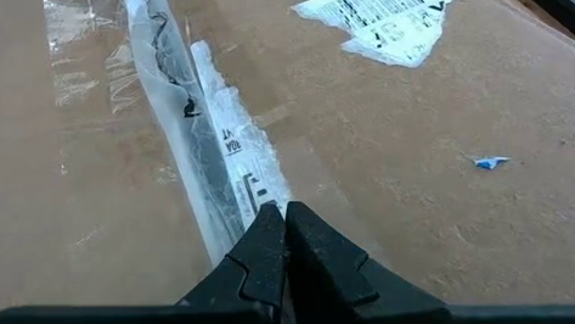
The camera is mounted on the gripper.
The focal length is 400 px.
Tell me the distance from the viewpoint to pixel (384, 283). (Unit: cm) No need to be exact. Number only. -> 7
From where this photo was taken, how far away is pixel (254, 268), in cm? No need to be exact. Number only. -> 7
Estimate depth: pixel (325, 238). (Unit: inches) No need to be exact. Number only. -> 3
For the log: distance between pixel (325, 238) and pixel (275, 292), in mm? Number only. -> 24
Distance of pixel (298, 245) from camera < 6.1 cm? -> No.
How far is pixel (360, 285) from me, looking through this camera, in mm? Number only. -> 66
